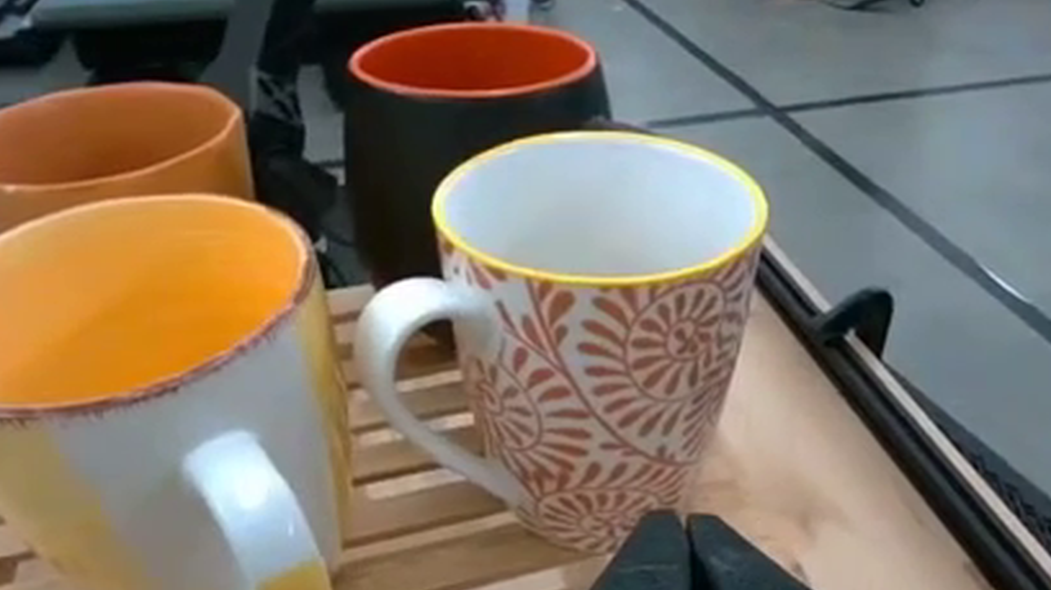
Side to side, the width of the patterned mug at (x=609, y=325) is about 8.0 centimeters.
